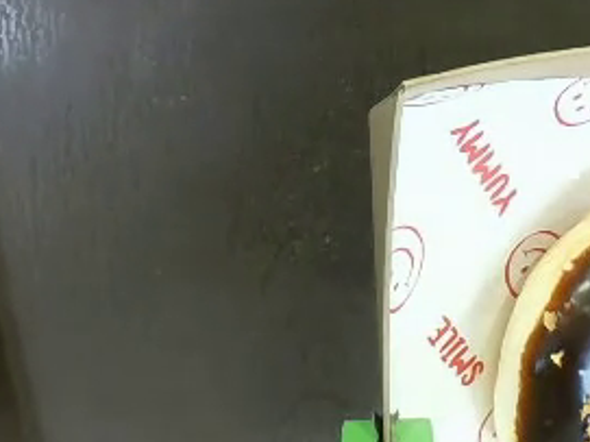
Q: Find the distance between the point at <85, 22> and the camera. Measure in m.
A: 0.229 m
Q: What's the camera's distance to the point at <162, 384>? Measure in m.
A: 0.271 m
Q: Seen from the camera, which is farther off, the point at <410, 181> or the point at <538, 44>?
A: The point at <538, 44>
